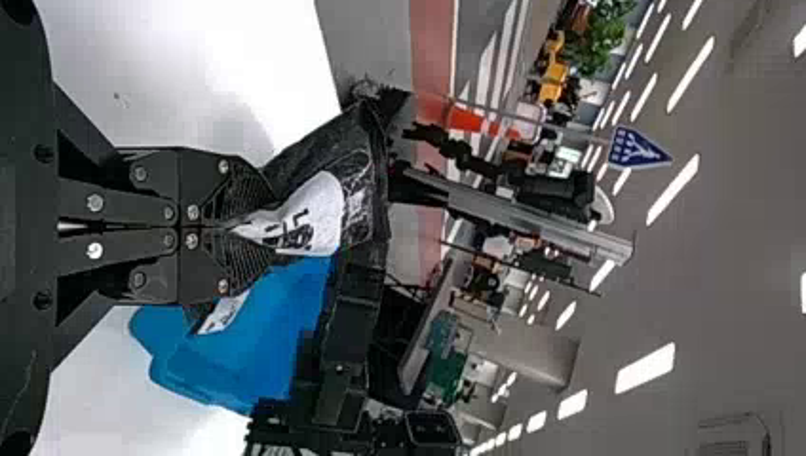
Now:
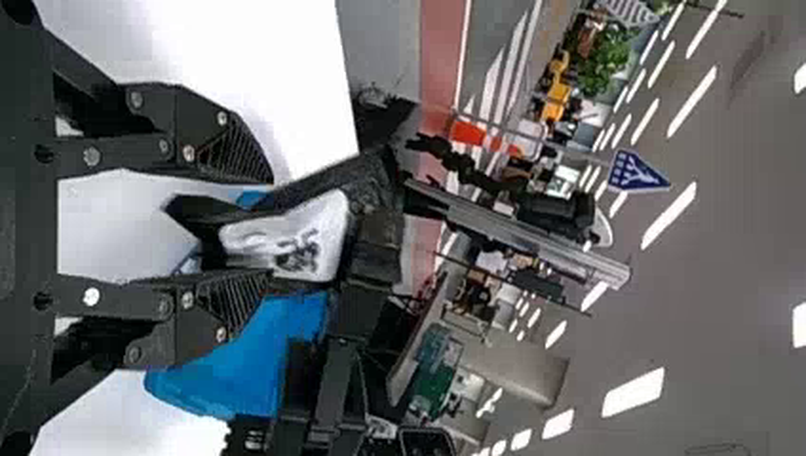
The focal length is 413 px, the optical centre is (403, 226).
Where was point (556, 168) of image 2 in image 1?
[556, 149]
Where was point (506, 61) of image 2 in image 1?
[499, 45]
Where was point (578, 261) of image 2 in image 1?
[580, 239]
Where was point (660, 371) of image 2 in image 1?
[670, 347]
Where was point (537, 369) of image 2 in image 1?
[548, 352]
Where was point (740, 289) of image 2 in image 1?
[747, 259]
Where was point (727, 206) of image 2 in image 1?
[730, 176]
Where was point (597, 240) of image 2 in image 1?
[599, 217]
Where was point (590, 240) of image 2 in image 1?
[593, 219]
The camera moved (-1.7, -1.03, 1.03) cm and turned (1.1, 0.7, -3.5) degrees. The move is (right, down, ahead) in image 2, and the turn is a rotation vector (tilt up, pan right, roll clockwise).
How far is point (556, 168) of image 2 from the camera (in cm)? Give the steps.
Same point in image 1: (556, 149)
Lens distortion: small
With the camera's turn undone = (556, 149) rotated by (-1.1, -0.7, 3.5) degrees = (554, 167)
Parallax in x = 554 − 556 = -2 px, too small to triangulate
Estimated depth ≈ 991.8 cm
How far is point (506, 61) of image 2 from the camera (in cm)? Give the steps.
Same point in image 1: (499, 45)
Lens distortion: small
With the camera's turn undone = (499, 45) rotated by (-1.1, -0.7, 3.5) degrees = (503, 61)
Parallax in x = 503 − 506 = -3 px, too small to triangulate
Estimated depth ≈ 536.1 cm
